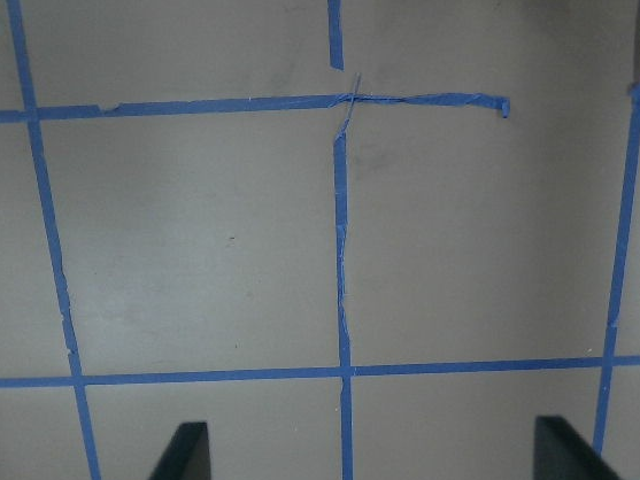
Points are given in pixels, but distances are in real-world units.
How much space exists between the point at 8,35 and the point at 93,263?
190mm

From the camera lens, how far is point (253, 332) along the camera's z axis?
47.6 cm

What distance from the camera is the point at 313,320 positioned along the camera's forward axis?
0.472m

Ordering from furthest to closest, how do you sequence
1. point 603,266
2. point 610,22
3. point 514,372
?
point 514,372, point 603,266, point 610,22

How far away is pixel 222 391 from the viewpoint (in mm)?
493

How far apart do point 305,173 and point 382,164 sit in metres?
0.063

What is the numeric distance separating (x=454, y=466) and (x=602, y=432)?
0.143 meters

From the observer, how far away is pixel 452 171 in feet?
1.422

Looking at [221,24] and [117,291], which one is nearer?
[221,24]

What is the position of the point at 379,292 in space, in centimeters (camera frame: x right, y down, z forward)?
(5.2, 4.5, 46.3)

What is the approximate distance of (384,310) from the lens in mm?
468

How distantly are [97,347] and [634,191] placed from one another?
0.482m

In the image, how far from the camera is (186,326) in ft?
1.559

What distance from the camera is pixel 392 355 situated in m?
0.480

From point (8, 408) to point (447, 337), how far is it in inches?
16.23

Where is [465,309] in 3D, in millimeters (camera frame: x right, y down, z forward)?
(128, 61, 467)

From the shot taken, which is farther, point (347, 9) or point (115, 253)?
point (115, 253)

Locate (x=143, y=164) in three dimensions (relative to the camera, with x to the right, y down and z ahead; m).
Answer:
(-0.144, -0.061, 0.436)

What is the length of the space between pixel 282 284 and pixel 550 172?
242 mm

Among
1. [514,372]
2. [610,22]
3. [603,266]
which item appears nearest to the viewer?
[610,22]

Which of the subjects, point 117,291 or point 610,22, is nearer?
point 610,22

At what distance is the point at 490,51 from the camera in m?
0.407

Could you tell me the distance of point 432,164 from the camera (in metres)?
0.432
